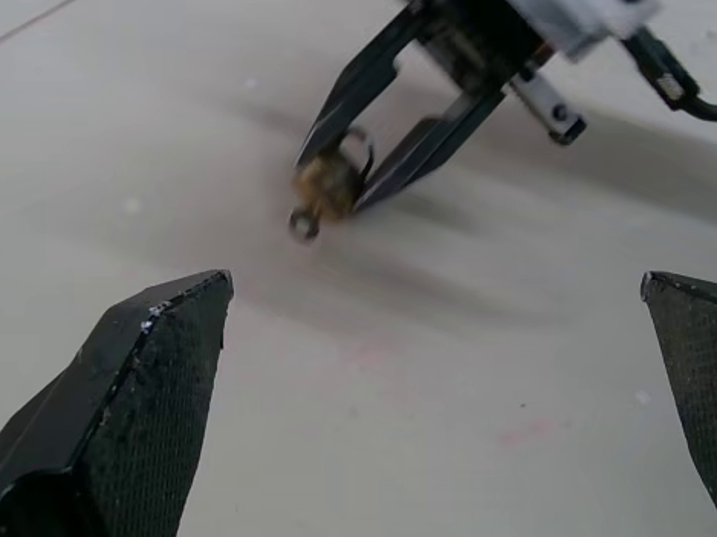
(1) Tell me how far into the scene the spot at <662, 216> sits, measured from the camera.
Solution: 268 millimetres
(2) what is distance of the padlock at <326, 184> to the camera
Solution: 212 millimetres
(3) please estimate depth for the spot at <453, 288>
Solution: 215 millimetres
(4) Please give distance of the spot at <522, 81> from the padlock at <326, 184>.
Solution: 75 millimetres
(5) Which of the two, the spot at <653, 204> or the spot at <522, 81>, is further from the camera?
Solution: The spot at <653, 204>
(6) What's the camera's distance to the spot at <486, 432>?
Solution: 181 millimetres
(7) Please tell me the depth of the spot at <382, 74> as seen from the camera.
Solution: 208 millimetres
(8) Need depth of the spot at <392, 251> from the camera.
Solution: 218 millimetres
